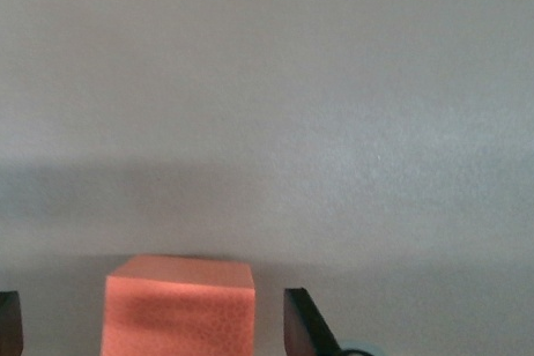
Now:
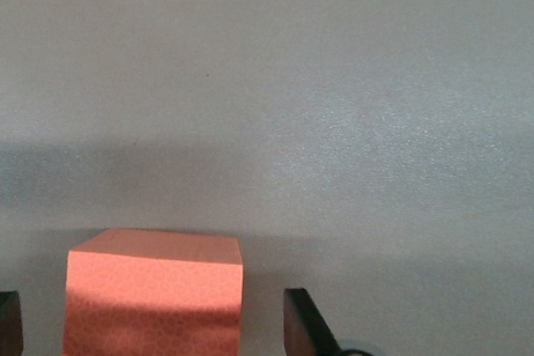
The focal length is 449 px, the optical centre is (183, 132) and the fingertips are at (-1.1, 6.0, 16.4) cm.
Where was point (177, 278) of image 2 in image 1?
[200, 300]
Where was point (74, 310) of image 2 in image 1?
[111, 327]
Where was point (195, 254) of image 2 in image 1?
[214, 279]
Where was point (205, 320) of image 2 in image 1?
[223, 336]
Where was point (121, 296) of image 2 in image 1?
[152, 315]
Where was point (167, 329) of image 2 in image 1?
[191, 344]
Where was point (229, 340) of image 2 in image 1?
[244, 353]
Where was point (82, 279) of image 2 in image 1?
[119, 301]
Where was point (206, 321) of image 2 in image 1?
[224, 337]
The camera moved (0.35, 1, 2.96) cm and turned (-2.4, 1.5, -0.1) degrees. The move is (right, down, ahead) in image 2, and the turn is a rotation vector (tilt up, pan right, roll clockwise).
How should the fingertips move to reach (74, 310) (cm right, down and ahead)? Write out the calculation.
Same point in image 1: (111, 327)
Lens distortion: small
Corrected for the turn = (111, 327) rotated by (2.4, -1.5, 0.1) degrees = (100, 306)
Shift in x = 100 - 74 = 26 px
Pixels from centre = 100 - 183 = -83 px
Depth = (focal length · move right - pixels from centre · move ahead) / shift = (449 · 0.35 - (-83) · 2.96) / 26 = (157.15 - (-245.68)) / 26 = 402.83 / 26 = 15.5 cm
Right of the camera = (x - centre x) · depth / focal length = (74 - 183) · 15.5 / 449 = -3.8 cm
Down from the camera = (y - centre y) · depth / focal length = (310 - 132) · 15.5 / 449 = 6.1 cm
From the fingertips = (right, down, depth) - fingertips = (-3.8, 6.1, 15.5) - (-1.1, 6.0, 16.4) = (-2.7, 0.1, -0.9) cm
Between the fingers? maybe
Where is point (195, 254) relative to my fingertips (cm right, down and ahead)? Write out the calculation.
Same point in image 1: (214, 279)
Lens distortion: small
Corrected for the turn = (214, 279) rotated by (2.4, -1.5, 0.1) degrees = (202, 258)
Shift in x = 202 - 195 = 7 px, too small to triangulate
Depth by eye ≈ 16.1 cm
Right of the camera = (x - centre x) · depth / focal length = (195 - 183) · 16.1 / 449 = 0.4 cm
Down from the camera = (y - centre y) · depth / focal length = (254 - 132) · 16.1 / 449 = 4.4 cm
From the fingertips = (right, down, depth) - fingertips = (0.4, 4.4, 16.1) - (-1.1, 6.0, 16.4) = (1.5, -1.6, -0.3) cm
Between the fingers? maybe
